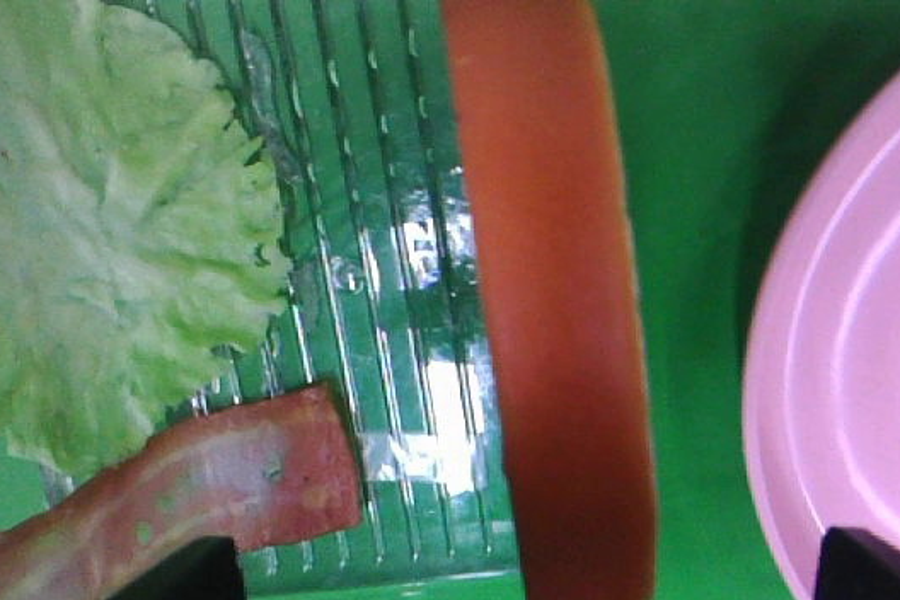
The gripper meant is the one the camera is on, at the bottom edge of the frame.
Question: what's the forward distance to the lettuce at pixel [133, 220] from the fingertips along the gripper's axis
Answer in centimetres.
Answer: 11.5 centimetres ahead.

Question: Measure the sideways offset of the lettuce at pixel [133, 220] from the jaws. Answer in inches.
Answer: Estimate: 3.9 inches left.

